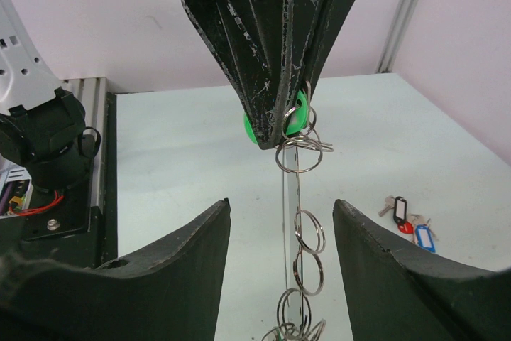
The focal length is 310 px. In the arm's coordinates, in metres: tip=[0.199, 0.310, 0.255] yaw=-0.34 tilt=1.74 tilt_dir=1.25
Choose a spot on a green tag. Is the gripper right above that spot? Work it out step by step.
Green tag: pixel (301, 113)
Going straight down, the gripper lands: below the picture
Error right in the picture ≈ 0.003 m
Error up in the picture ≈ 0.018 m
Picture right, in the arm's axes = (cos(yaw), sin(yaw)) = (cos(-0.34), sin(-0.34)) = (0.943, -0.333)
Picture up, in the arm's axes = (-sin(yaw), cos(yaw)) = (0.333, 0.943)
Move = error right × picture right + error up × picture up = 0.003 × (0.943, -0.333) + 0.018 × (0.333, 0.943) = (0.009, 0.016) m
Target = tip + move = (0.199, 0.310) + (0.009, 0.016) = (0.208, 0.326) m
Distance to move = √(0.009² + 0.016²) = 0.018 m
Lined up (within 0.02 m)? 0.018 < 0.02, so yes
